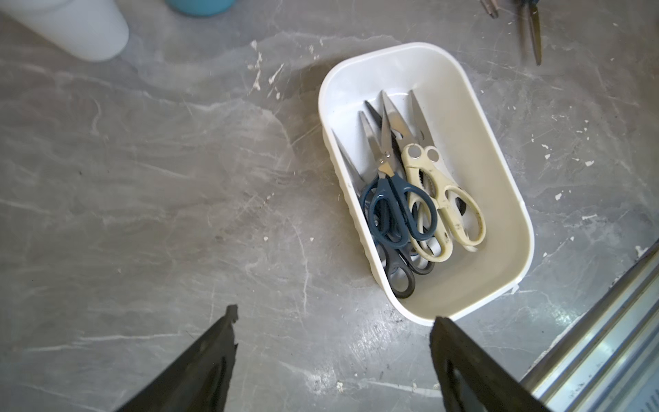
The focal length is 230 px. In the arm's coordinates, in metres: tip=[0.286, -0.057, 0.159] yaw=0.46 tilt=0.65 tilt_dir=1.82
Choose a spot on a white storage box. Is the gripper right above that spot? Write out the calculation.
White storage box: at (465, 281)
Where the gripper would land: (308, 274)
Offset right in the image ≈ 0.160 m
Offset up in the image ≈ -0.006 m
Image right, in the arm's axes = (cos(yaw), sin(yaw)) = (cos(0.46), sin(0.46)) = (0.896, 0.444)
Image up, in the arm's axes = (-sin(yaw), cos(yaw)) = (-0.444, 0.896)
Move = offset right × image right + offset up × image up = 0.160 × (0.896, 0.444) + (-0.006) × (-0.444, 0.896) = (0.146, 0.066) m
New position = tip + move = (0.286, -0.057) + (0.146, 0.066) = (0.432, 0.009) m
Length of the move = √(0.146² + 0.066²) = 0.160 m
Lined up (within 0.02 m)? 0.160 ≥ 0.02, so no
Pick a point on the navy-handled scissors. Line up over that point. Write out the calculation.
Navy-handled scissors: at (392, 187)
Where the gripper would land: (308, 274)
Offset right in the image ≈ 0.086 m
Offset up in the image ≈ 0.084 m
Image right, in the arm's axes = (cos(yaw), sin(yaw)) = (cos(0.46), sin(0.46)) = (0.896, 0.444)
Image up, in the arm's axes = (-sin(yaw), cos(yaw)) = (-0.444, 0.896)
Move = offset right × image right + offset up × image up = 0.086 × (0.896, 0.444) + 0.084 × (-0.444, 0.896) = (0.040, 0.113) m
New position = tip + move = (0.286, -0.057) + (0.040, 0.113) = (0.326, 0.056) m
Length of the move = √(0.040² + 0.113²) = 0.120 m
Already lined up (within 0.02 m)? 0.120 ≥ 0.02, so no
